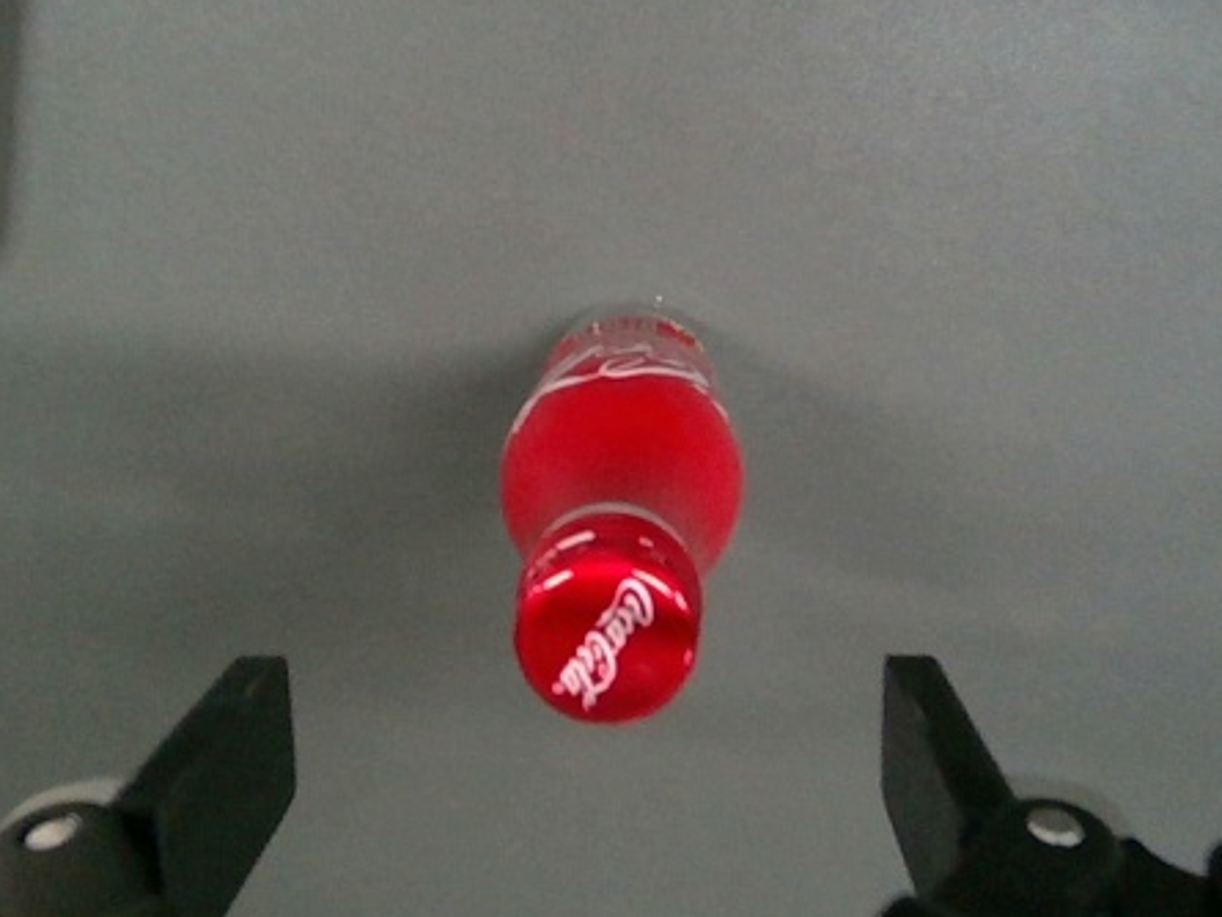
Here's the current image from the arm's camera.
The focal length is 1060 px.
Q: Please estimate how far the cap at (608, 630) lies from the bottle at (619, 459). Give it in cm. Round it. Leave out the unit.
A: 5
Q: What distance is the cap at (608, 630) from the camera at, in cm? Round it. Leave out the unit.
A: 15
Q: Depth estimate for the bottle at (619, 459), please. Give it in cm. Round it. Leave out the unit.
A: 19
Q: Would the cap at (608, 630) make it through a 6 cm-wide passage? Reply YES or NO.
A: YES
